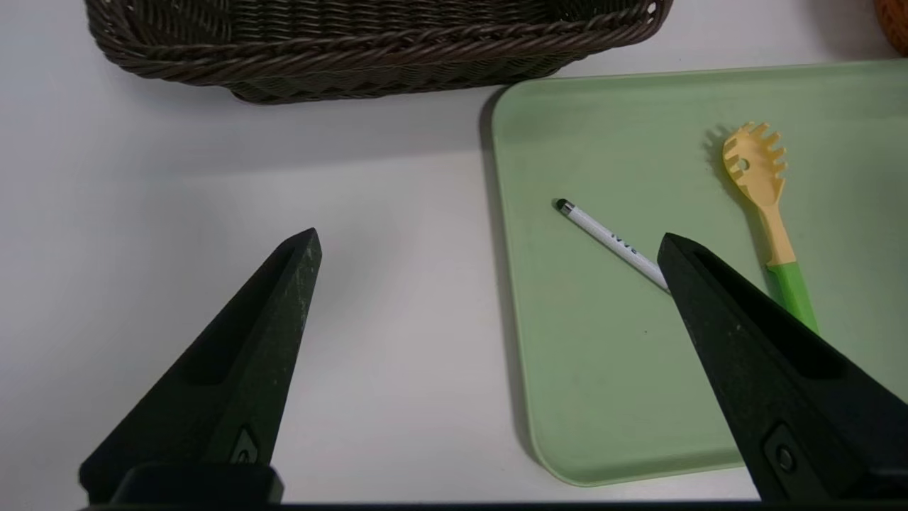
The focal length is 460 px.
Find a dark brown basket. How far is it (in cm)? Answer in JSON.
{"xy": [369, 49], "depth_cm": 22.3}
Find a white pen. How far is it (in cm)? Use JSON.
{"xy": [613, 243], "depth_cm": 30.6}
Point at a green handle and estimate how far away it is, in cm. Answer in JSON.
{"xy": [794, 292], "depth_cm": 30.0}
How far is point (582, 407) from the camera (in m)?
0.290
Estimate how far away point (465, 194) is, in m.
0.315
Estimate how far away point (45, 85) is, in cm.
31.3
